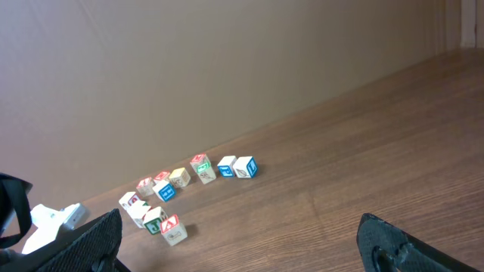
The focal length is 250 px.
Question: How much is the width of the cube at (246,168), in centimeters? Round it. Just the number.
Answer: 4

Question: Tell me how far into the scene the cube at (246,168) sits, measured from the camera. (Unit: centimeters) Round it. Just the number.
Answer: 44

